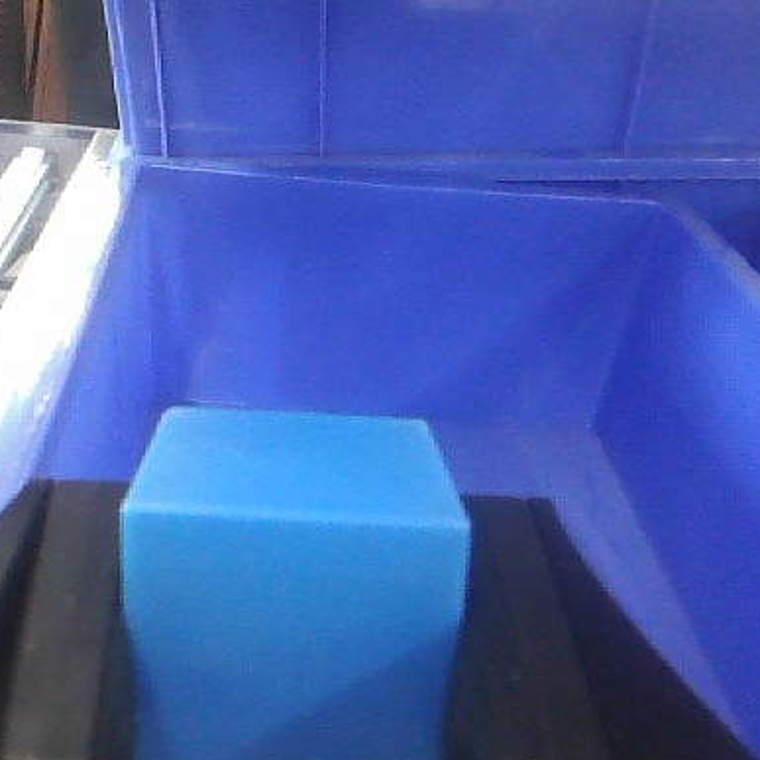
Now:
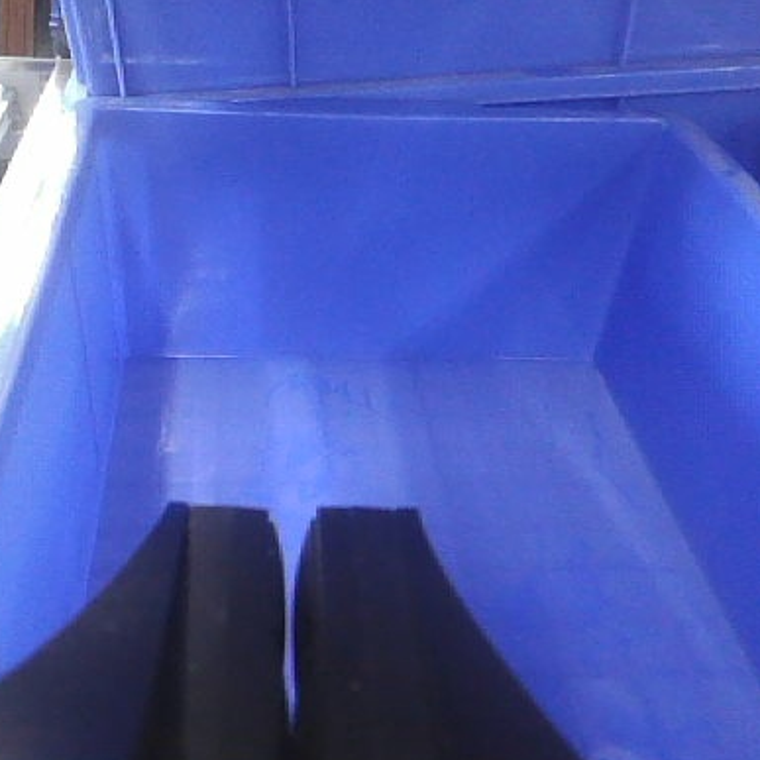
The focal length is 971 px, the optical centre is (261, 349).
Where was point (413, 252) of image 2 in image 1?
[425, 314]
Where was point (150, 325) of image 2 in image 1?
[175, 369]
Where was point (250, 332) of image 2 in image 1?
[268, 382]
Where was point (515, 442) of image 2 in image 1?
hidden
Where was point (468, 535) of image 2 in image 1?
hidden
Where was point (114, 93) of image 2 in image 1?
[157, 153]
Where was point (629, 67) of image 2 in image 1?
[631, 154]
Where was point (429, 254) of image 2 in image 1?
[440, 316]
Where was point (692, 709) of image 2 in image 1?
hidden
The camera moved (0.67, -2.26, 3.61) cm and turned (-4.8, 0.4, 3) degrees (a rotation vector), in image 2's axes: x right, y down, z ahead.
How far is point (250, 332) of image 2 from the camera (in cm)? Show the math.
Match in image 1: (268, 382)
Lens distortion: small
With the camera's turn undone = (268, 382) rotated by (4.8, -0.4, -3) degrees = (261, 300)
Parallax in y = 300 - 332 = -32 px
Pixels from centre = 300 - 349 = -49 px
Depth = (focal length * move down - pixels from centre * move ahead) / parallax = (971 * (-2.26) - (-49) * 3.61) / (-32) = (-2194.46 - (-176.89)) / (-32) = -2017.57 / (-32) = 63.0 cm
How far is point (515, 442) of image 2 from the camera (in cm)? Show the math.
Match in image 1: hidden, so can't triangulate
Depth by eye: about 57.6 cm
